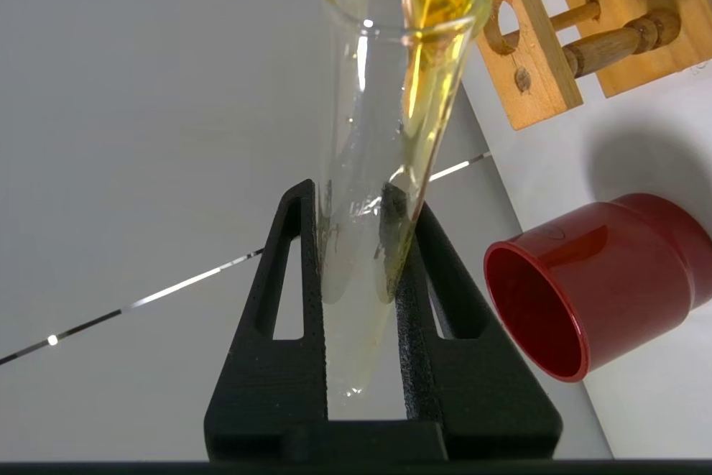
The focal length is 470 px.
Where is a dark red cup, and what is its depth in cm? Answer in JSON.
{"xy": [600, 278], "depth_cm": 22.3}
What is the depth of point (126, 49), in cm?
37.2
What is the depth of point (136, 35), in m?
0.37
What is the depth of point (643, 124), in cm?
24.6
